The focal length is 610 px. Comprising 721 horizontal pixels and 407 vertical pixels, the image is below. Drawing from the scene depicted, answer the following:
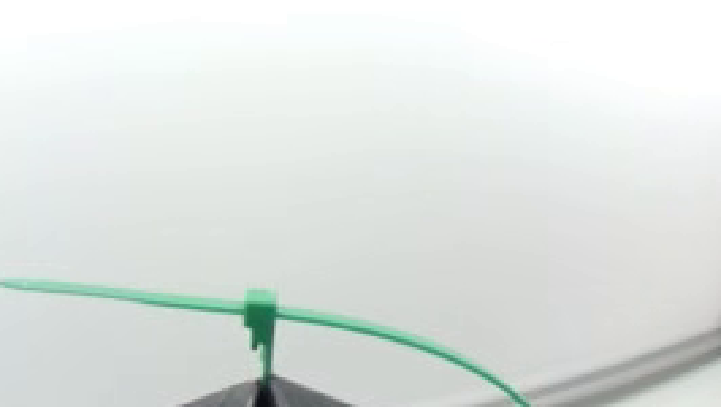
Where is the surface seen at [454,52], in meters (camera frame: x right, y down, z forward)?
(0.084, -0.132, 0.528)

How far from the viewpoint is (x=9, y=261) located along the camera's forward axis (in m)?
0.406

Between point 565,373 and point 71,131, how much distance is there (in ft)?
2.000

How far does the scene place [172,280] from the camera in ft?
1.538

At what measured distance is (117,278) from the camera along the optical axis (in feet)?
1.470

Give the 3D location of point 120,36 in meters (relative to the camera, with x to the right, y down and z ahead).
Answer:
(-0.168, -0.122, 0.405)

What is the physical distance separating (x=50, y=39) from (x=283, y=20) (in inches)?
6.89

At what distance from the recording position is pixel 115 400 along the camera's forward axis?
47.0 centimetres

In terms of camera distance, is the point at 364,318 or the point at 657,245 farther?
the point at 657,245

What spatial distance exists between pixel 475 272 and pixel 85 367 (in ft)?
1.228

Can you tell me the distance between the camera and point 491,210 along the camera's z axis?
590mm

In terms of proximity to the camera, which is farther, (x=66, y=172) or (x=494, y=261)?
(x=494, y=261)

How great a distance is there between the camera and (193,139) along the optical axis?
1.471 feet

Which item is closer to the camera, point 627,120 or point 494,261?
point 494,261

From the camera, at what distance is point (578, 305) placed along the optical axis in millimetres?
687

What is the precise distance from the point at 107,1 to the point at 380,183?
0.881ft

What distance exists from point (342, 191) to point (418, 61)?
129mm

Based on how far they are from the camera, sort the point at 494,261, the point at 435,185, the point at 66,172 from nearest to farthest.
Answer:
the point at 66,172, the point at 435,185, the point at 494,261

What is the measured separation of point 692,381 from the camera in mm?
760

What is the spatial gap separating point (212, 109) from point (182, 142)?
33 millimetres

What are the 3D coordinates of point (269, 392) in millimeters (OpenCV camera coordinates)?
(-14, 31, 96)

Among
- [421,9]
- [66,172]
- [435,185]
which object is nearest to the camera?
[66,172]

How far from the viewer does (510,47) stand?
0.553m
